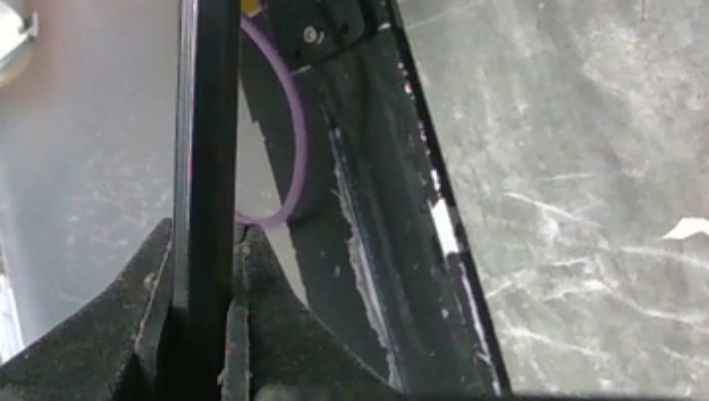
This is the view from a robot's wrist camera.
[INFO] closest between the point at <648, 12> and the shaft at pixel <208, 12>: The shaft at pixel <208, 12>.
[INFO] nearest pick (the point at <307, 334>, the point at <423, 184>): The point at <307, 334>.
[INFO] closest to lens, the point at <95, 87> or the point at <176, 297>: The point at <176, 297>.
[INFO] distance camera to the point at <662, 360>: 42.6 cm.
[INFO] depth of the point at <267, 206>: 57.2 cm.
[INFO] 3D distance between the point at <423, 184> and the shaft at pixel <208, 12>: 39.3 cm.
